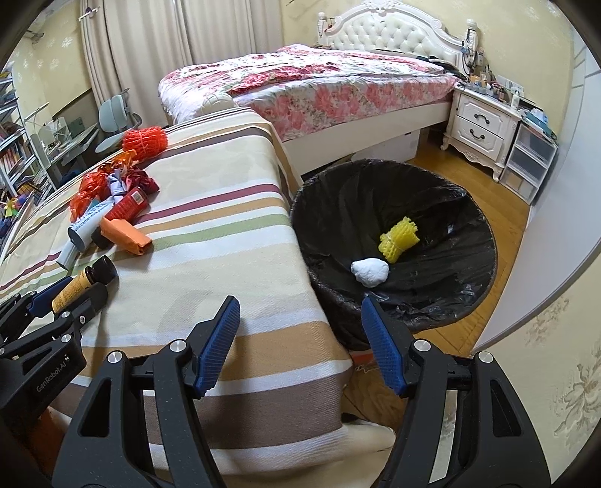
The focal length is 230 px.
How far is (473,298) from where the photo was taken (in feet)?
0.61

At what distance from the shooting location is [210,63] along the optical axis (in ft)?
6.52

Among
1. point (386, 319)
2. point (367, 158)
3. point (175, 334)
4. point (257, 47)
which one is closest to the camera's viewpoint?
point (386, 319)

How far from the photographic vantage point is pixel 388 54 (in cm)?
133.2

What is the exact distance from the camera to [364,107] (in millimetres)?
828

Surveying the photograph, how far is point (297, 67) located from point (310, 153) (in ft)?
1.18

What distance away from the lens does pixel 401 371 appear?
6.3cm

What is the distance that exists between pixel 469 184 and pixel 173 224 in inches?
62.99

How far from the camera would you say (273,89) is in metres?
0.59

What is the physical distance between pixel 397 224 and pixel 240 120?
1.019ft

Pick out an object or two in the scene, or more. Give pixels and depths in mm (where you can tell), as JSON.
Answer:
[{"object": "white nightstand", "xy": [481, 128], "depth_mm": 1082}, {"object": "bottle", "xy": [81, 283]}, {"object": "white wad", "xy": [370, 272], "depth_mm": 330}, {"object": "flowered bed", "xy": [319, 83], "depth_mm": 657}, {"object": "yellow net", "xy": [398, 240]}]

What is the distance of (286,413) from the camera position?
0.09 meters

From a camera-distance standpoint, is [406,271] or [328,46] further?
[328,46]

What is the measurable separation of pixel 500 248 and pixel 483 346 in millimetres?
625

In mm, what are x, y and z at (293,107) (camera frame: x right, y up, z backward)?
(-24, 438, -660)

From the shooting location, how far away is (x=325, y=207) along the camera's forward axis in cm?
32.3

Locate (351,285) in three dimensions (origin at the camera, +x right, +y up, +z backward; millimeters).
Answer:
(74, -63, -330)

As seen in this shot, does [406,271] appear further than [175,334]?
Yes
